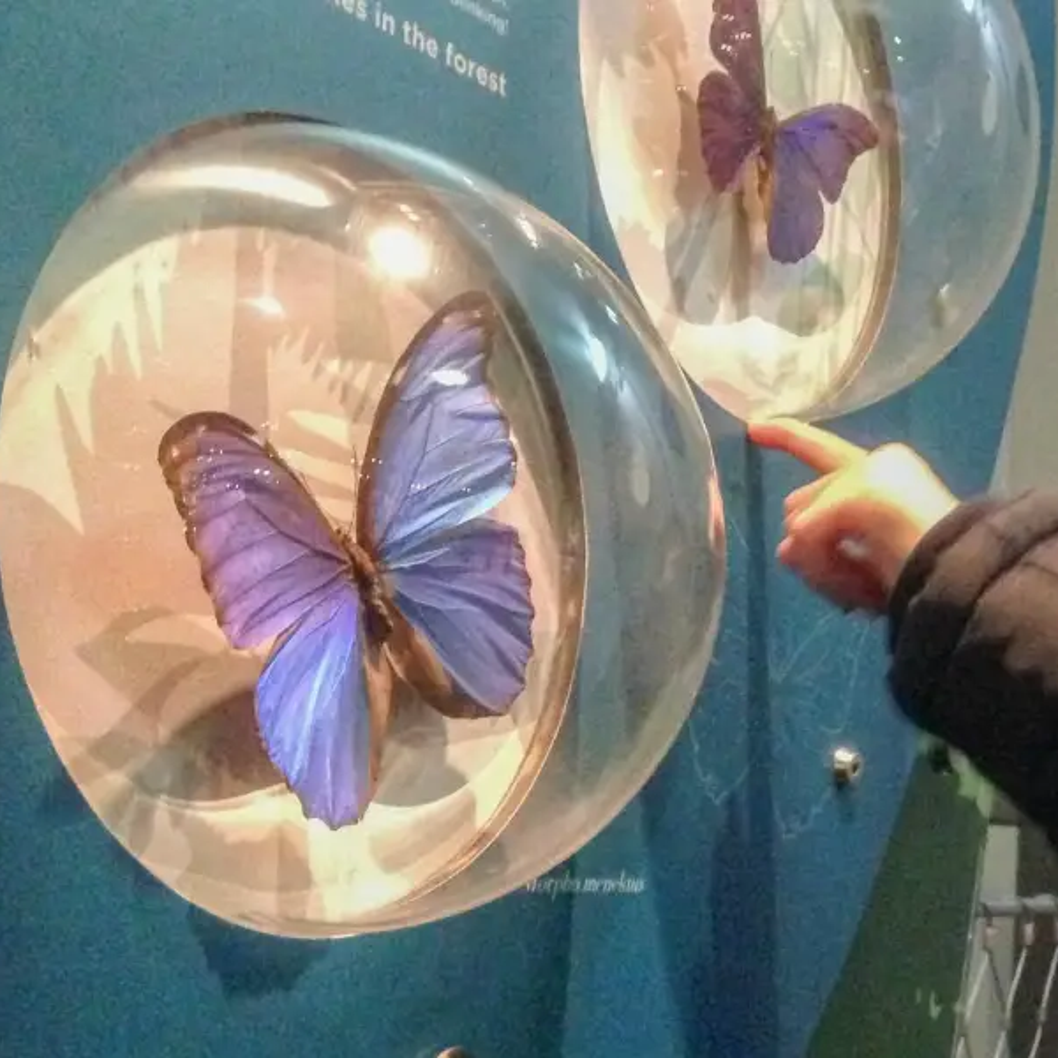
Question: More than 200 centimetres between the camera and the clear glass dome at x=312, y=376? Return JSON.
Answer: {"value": false}

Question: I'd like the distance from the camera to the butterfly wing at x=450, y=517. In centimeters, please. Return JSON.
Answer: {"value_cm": 63.6}

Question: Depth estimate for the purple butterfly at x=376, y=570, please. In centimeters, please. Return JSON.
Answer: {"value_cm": 62.4}

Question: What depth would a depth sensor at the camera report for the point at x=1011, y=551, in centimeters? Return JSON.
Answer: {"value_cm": 74.2}

